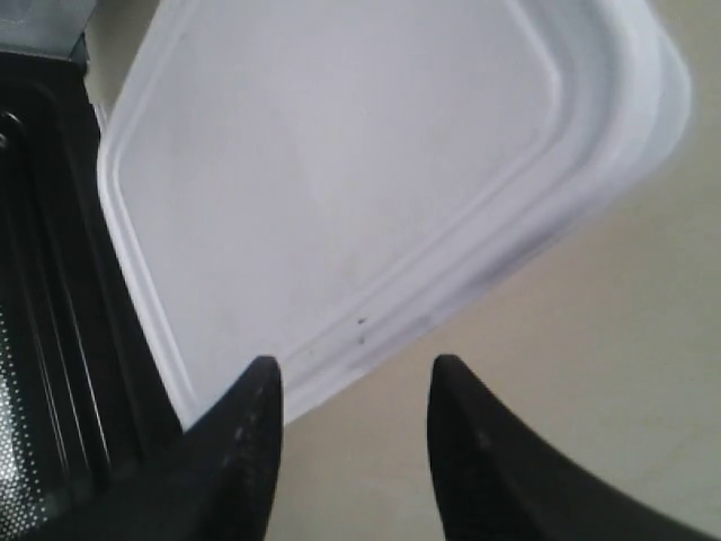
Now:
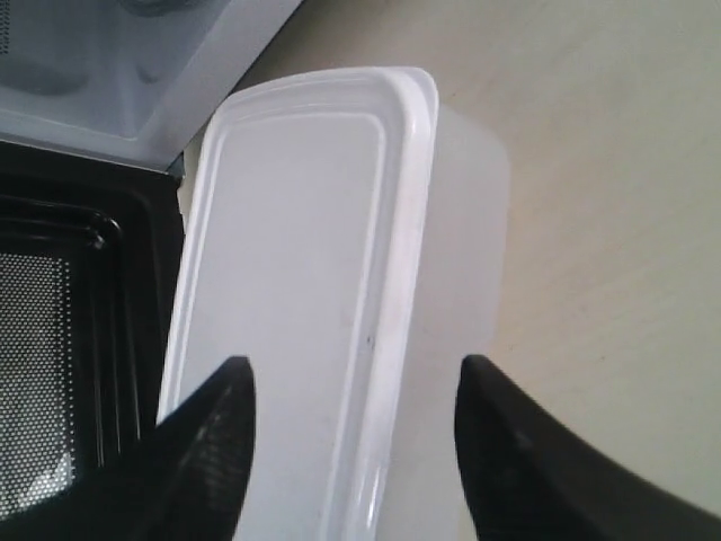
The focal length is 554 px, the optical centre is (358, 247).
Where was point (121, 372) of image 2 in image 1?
[49, 278]
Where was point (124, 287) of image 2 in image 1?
[39, 190]
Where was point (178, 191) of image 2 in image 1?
[85, 78]
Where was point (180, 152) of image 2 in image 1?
[81, 33]
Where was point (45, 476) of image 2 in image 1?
out of view
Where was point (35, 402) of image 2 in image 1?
out of view
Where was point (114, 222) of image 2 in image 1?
[13, 116]
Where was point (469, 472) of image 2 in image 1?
on the gripper
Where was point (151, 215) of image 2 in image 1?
[58, 109]
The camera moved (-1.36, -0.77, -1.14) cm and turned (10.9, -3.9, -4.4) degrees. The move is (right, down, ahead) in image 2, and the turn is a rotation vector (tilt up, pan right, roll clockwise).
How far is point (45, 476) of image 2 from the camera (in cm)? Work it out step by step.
Match in image 1: out of view, so can't triangulate
Depth by eye ≈ 26.6 cm
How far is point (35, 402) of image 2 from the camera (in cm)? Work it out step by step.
Match in image 1: out of view, so can't triangulate
Depth by eye ≈ 27.7 cm
